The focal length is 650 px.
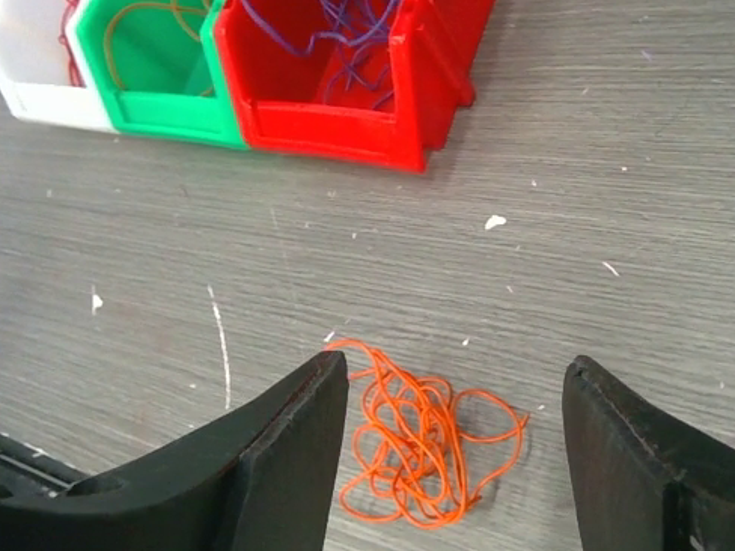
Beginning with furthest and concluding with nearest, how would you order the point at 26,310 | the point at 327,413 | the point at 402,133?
the point at 26,310 → the point at 402,133 → the point at 327,413

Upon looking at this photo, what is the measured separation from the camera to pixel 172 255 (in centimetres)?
43.7

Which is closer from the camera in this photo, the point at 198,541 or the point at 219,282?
the point at 198,541

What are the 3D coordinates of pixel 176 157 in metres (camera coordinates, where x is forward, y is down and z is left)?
(0.468, -0.080, 0.127)

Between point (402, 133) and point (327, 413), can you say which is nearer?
point (327, 413)

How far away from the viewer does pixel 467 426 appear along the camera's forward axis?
297mm

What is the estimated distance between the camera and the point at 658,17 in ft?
1.032

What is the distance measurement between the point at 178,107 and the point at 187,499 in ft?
1.233

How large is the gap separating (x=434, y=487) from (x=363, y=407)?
0.056 m

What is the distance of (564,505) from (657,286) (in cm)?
10.3

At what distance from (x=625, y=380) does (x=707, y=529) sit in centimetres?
22.4

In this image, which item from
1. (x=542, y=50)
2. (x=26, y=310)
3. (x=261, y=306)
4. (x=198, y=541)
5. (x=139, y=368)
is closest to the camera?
(x=198, y=541)

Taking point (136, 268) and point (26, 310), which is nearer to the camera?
point (136, 268)

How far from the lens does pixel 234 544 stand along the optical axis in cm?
7.9

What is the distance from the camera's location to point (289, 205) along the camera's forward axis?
0.399 m

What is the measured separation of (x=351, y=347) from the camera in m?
0.344

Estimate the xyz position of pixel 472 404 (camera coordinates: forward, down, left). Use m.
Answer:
(0.299, 0.060, -0.049)

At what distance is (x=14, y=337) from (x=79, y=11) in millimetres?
225

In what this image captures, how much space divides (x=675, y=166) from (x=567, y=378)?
19.3 centimetres

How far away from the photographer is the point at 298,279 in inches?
14.86

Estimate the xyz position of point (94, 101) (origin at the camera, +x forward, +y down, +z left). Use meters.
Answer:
(0.460, -0.114, 0.177)

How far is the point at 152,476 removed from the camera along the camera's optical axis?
0.082m

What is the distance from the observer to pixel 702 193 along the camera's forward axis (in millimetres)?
275
